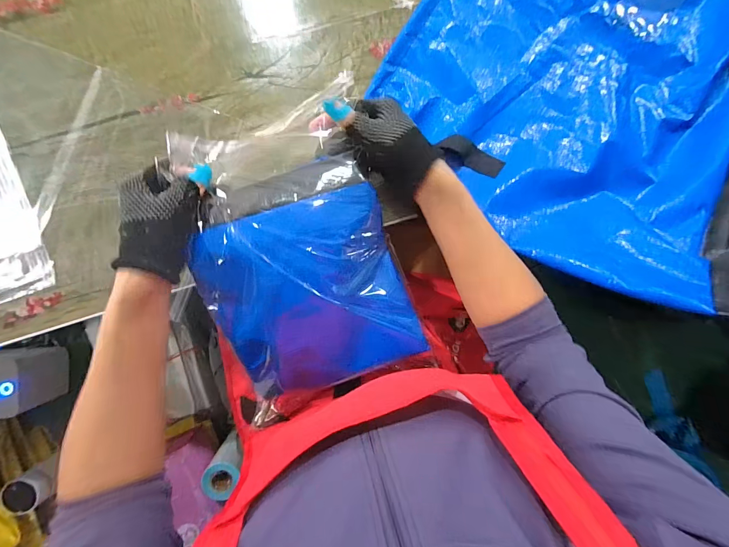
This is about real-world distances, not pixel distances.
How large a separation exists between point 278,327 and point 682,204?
495mm

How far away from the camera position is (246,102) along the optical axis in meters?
0.422

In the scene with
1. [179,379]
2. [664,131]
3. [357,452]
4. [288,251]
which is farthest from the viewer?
[179,379]

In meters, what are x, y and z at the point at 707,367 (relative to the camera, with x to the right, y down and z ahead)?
(0.989, 0.271, 0.976)

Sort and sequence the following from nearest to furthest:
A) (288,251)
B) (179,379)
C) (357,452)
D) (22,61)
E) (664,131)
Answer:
(357,452) < (288,251) < (22,61) < (664,131) < (179,379)

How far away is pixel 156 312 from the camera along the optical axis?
0.971 ft

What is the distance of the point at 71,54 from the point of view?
1.310ft

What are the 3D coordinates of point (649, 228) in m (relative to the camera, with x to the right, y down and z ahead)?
(0.342, -0.054, 0.406)

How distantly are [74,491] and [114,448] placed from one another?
0.042m

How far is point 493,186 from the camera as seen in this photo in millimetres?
414

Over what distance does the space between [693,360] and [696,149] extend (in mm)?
905

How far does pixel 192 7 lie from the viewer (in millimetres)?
415

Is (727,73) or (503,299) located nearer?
(503,299)

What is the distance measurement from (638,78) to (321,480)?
1.985 feet

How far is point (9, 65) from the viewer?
391mm

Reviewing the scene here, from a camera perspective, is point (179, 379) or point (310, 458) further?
point (179, 379)

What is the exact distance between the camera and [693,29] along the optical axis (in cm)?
43.7

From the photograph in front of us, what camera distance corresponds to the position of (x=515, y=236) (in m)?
0.395

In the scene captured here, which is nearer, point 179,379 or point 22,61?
point 22,61

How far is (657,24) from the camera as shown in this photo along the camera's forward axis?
44.8cm

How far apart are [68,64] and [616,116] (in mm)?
681

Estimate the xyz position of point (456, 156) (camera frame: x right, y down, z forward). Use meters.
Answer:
(0.114, -0.144, 0.419)

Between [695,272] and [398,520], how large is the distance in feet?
1.302
